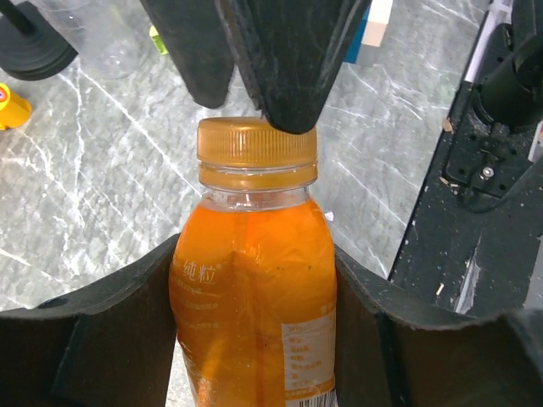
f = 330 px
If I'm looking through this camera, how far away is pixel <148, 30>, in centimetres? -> The depth is 40.5 centimetres.
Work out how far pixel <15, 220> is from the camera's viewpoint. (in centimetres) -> 35.0 centimetres, roughly.
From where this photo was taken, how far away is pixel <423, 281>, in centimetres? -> Looks like 30.8 centimetres.
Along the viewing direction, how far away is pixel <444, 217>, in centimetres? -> It's 32.2 centimetres away.
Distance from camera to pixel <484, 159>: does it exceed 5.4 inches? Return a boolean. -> true
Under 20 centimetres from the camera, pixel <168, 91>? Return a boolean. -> false
